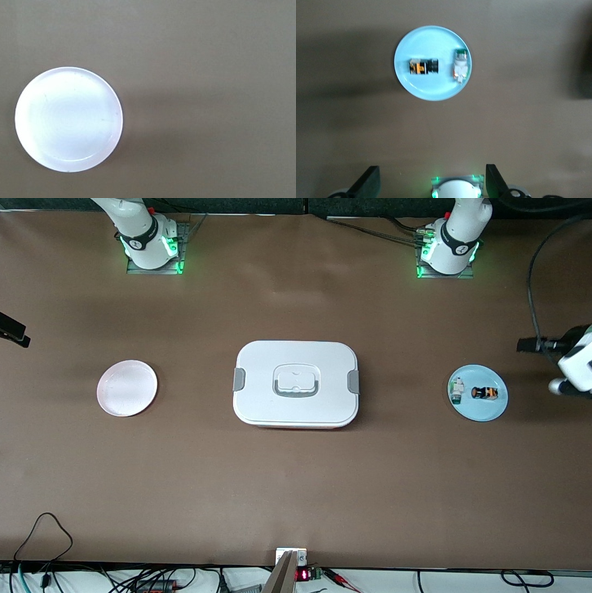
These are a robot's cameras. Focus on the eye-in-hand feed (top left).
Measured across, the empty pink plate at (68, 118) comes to 186 millimetres.
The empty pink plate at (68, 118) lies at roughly 556 millimetres from the camera.
